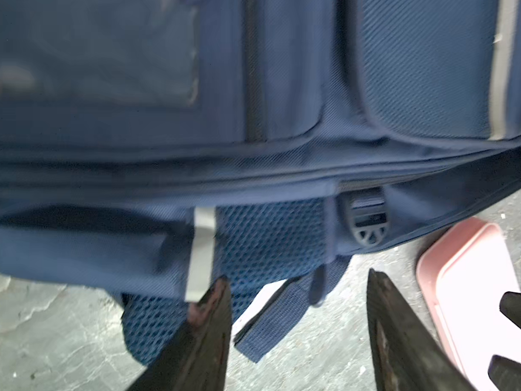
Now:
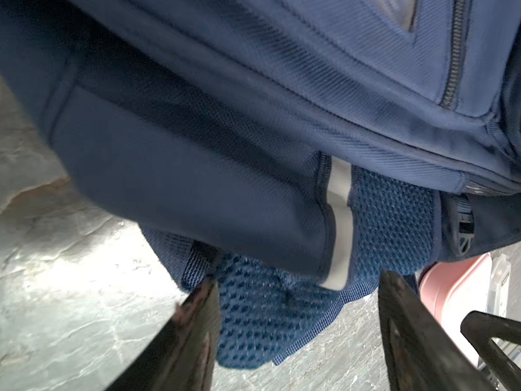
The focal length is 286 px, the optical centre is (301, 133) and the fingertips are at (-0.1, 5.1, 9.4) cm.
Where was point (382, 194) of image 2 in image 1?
[255, 215]
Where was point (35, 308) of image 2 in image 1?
[45, 340]
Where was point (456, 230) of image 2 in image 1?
[352, 226]
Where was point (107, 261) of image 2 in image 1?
[83, 304]
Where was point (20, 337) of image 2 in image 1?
[41, 359]
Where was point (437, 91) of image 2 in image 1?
[234, 134]
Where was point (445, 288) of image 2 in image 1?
[437, 270]
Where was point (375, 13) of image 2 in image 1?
[150, 108]
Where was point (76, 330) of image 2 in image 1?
[75, 351]
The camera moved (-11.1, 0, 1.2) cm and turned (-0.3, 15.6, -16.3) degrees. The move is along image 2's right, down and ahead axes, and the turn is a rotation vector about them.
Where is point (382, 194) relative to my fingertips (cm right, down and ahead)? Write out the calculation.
In image 1: (255, 215)
Lens distortion: small
Without the rotation = (255, 215) rotated by (0.3, -15.6, 16.3) degrees = (146, 192)
Disparity in x = 146 - 382 = -236 px
Pixels from centre = 146 - 301 = -155 px
Depth = (focal length × move right - pixels from centre × move ahead) / disparity = (286 × (-11.1) - (-155) × 1.2) / (-236) = (-3174.6 - (-186)) / (-236) = -2988.6 / (-236) = 12.7 cm
Right of the camera ≈ 3.6 cm
Down from the camera ≈ 2.5 cm
Offset = (right, down, depth) - fingertips = (3.6, 2.5, 12.7) - (-0.1, 5.1, 9.4) = (3.7, -2.6, 3.3) cm
Would closing now pinch that exact spot? no
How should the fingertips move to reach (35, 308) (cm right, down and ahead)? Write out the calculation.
In image 1: (45, 340)
Lens distortion: small
Without the rotation = (45, 340) rotated by (0.3, -15.6, 16.3) degrees = (-226, 298)
Disparity in x = -226 - 35 = -261 px
Pixels from centre = -226 - 301 = -527 px
Depth = (focal length × move right - pixels from centre × move ahead) / disparity = (286 × (-11.1) - (-527) × 1.2) / (-261) = (-3174.6 - (-632.4)) / (-261) = -2542.2 / (-261) = 9.7 cm
Right of the camera ≈ -9.1 cm
Down from the camera ≈ 5.6 cm
Offset = (right, down, depth) - fingertips = (-9.1, 5.6, 9.7) - (-0.1, 5.1, 9.4) = (-9.0, 0.5, 0.3) cm
Would closing now pinch that exact spot? no
